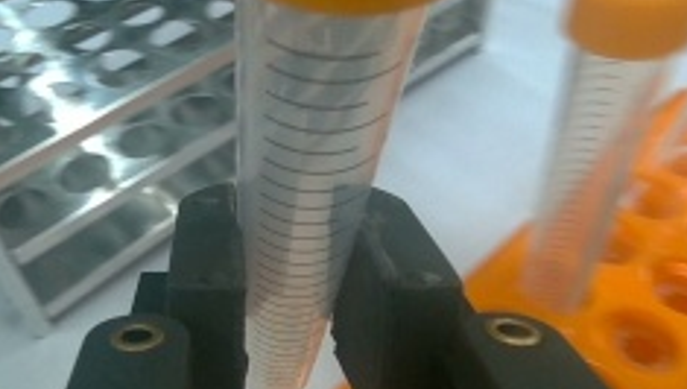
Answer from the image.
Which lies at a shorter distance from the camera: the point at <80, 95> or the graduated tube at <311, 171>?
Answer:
The graduated tube at <311, 171>
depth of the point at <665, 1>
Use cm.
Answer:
Approximately 10.9 cm
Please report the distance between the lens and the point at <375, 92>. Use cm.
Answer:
Approximately 6.6 cm
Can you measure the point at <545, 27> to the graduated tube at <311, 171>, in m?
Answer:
Approximately 0.299 m
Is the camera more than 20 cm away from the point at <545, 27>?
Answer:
Yes
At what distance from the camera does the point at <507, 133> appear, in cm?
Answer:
Approximately 28.6 cm
